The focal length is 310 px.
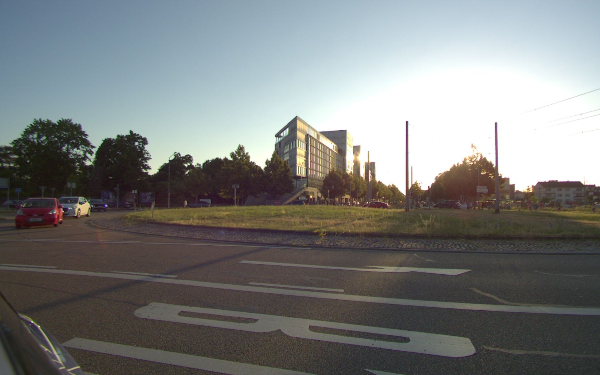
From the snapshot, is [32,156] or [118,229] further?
[32,156]

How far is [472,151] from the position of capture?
236ft

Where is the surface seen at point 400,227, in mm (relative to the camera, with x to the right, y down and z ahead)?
(4118, 1553, 12213)

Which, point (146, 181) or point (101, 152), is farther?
point (146, 181)

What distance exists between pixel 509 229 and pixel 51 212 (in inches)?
784

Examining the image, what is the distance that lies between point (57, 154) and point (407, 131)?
7592 centimetres

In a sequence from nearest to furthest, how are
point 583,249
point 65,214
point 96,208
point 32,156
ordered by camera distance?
point 583,249, point 65,214, point 96,208, point 32,156

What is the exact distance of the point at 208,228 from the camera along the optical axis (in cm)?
1290

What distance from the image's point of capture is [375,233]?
34.8 ft

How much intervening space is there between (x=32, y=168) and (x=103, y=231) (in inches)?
2953

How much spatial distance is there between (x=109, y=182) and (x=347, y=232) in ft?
224

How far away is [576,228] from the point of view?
11.1 meters

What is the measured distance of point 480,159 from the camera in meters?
70.3

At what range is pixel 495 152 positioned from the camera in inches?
1187

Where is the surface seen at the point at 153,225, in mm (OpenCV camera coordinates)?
(-6754, 1813, 14858)

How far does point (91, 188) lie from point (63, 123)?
21568 millimetres

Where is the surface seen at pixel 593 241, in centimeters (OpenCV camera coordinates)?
(921, 164, 965)

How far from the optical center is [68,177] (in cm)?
7568

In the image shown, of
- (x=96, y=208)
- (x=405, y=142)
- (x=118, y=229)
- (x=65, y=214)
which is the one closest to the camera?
(x=118, y=229)

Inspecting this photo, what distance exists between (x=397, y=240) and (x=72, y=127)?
276ft

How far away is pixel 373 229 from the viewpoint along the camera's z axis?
11529mm

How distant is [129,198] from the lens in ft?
223

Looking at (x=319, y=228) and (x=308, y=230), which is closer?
(x=308, y=230)
